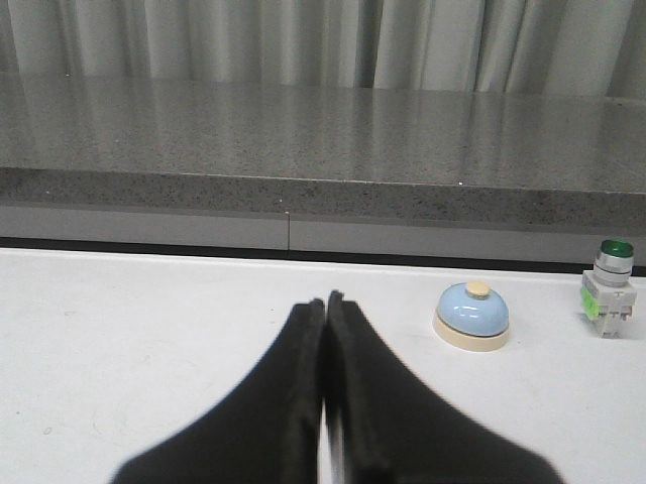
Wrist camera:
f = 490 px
A straight line from the surface at (271, 225) to the surface at (166, 22) would be 29.5 in long.
Going straight from the surface at (352, 334) to the surface at (343, 225) covers 17.1 in.
Between the surface at (352, 334) and the surface at (554, 169), the nearer to the camera turns out to be the surface at (352, 334).
The surface at (271, 225) sits 21.3 in from the camera.
